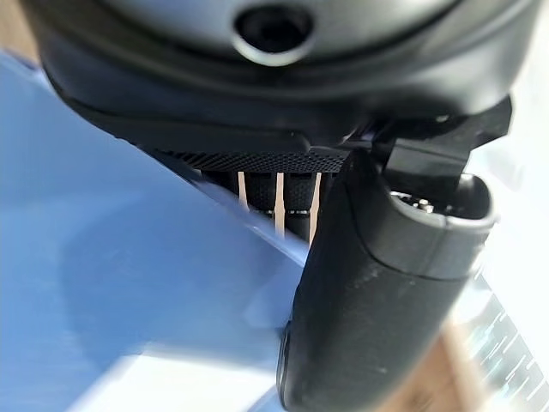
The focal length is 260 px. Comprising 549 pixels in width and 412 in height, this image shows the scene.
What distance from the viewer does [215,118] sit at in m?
0.057

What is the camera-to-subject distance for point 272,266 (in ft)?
0.337

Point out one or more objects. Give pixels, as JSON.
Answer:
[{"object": "folder", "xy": [129, 283]}]

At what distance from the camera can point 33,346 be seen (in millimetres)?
103

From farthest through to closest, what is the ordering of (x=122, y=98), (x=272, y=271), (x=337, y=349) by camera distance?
(x=272, y=271), (x=337, y=349), (x=122, y=98)

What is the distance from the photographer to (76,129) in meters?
0.087

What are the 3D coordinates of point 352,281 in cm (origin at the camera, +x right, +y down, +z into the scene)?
(1.6, 1.6, 6.2)

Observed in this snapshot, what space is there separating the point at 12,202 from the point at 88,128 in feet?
0.115

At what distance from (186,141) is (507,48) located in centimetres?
6.5

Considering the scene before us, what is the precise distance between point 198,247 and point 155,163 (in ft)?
0.113

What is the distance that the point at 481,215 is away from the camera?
0.183ft

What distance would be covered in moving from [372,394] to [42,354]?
0.129 m

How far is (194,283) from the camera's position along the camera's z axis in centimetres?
10.0

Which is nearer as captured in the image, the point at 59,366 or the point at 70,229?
the point at 70,229

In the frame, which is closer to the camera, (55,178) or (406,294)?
(406,294)

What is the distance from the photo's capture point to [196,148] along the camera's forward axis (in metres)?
0.067

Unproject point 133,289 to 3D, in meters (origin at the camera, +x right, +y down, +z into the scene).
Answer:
(-0.057, 0.027, 0.098)

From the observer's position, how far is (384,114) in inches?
2.05
